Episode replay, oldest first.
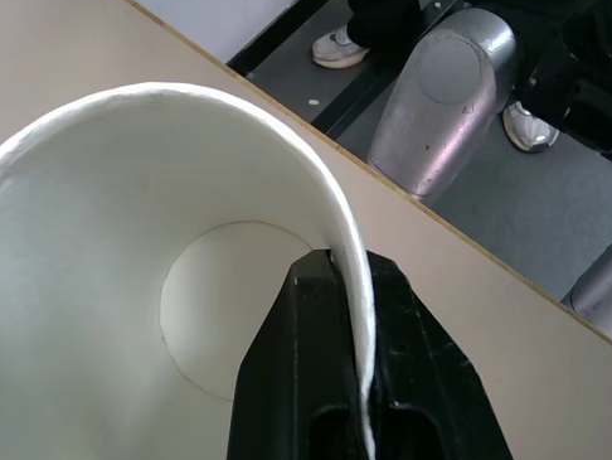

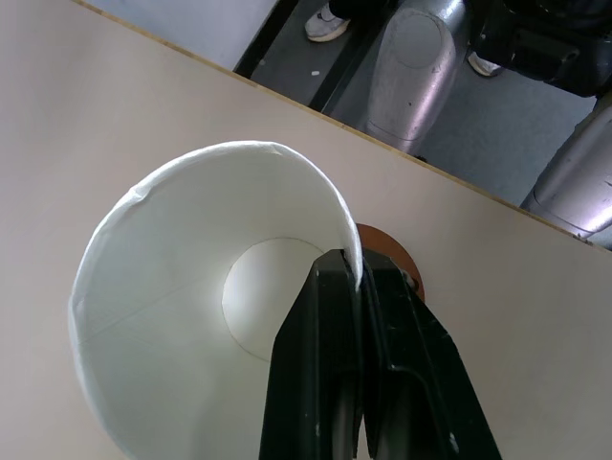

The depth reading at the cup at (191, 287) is 13 cm.
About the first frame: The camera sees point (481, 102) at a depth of 36 cm.
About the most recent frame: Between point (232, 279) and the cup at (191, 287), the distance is 2 cm.
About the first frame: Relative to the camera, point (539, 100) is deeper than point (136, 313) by 22 cm.
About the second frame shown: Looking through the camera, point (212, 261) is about 14 cm away.
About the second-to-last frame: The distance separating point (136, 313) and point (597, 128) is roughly 32 cm.
